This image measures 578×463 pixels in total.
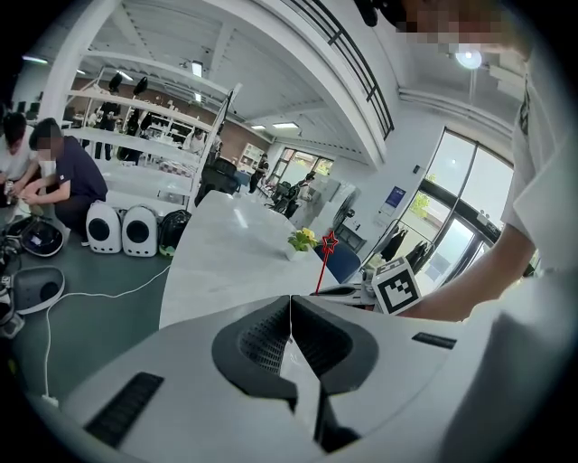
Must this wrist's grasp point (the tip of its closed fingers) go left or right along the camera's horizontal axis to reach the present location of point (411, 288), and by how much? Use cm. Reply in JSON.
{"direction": "right", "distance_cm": 18.4}

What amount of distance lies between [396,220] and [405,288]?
3.722m

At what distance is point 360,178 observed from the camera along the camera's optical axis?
3.595 metres

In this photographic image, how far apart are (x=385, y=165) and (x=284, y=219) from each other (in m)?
3.668

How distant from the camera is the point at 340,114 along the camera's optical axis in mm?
1936

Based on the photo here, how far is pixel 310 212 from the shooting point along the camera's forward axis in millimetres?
4284

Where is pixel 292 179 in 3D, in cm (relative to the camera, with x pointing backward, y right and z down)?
(-579.6, 8.0, -216.7)

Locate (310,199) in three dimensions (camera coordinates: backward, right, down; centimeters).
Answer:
(-415.5, 61.6, -91.3)

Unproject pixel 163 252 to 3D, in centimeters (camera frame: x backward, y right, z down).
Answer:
(-88.1, -104.3, 19.8)

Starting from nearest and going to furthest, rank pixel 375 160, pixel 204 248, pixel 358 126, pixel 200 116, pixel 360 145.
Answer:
1. pixel 204 248
2. pixel 358 126
3. pixel 360 145
4. pixel 375 160
5. pixel 200 116

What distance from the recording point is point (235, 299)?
32.3 centimetres

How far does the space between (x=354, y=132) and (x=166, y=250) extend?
11.245 feet

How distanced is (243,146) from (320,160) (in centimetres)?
352.6

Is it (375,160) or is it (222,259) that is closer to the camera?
(222,259)

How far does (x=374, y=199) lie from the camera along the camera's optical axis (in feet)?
10.907

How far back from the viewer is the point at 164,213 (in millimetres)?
1644

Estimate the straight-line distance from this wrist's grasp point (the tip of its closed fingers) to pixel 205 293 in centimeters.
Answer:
30.3

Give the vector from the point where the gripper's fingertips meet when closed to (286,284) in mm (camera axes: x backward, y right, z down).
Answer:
(-369, -21, 151)

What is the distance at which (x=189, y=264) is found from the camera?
0.328 metres

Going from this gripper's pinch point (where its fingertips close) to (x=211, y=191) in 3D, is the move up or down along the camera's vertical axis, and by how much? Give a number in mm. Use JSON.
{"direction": "up", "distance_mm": 318}

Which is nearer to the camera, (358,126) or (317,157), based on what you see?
(358,126)

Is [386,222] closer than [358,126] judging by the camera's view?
No

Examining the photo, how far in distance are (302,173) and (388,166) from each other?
329.3 cm

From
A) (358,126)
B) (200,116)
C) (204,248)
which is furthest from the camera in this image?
(200,116)

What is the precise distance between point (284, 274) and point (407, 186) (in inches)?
154.31

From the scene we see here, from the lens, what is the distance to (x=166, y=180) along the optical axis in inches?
57.84

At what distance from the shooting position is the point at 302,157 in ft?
18.013
